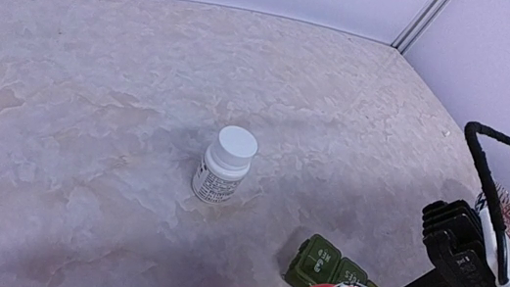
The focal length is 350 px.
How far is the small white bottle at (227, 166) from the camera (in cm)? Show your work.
Real size ≈ 3.1 cm
Edges: (206, 152), (242, 177)
Size in the image = √((242 - 206)² + (177 - 152)²) = 44 px
Distance from the camera = focal length × real size / size in the image = 350 × 3.1 / 44 = 24.7 cm
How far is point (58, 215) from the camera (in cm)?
20.3
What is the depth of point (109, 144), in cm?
25.3
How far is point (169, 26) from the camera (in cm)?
37.8
